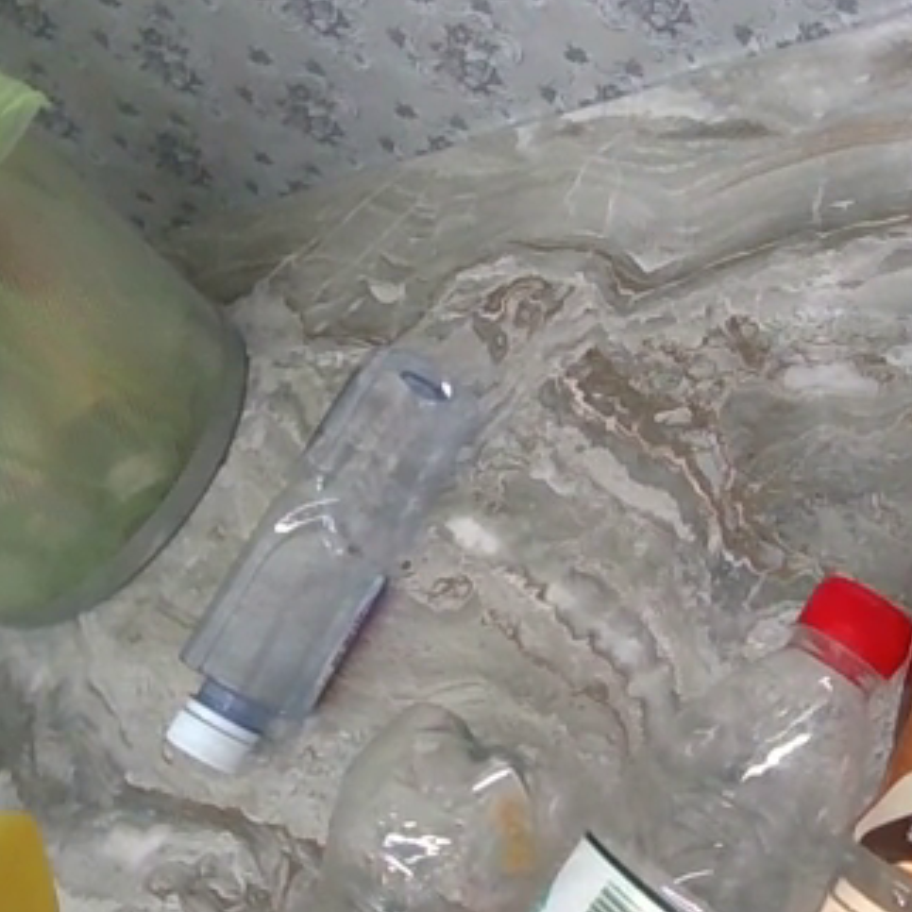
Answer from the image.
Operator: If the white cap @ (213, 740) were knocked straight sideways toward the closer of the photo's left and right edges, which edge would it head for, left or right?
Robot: left
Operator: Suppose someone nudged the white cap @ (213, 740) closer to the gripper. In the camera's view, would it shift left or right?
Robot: right
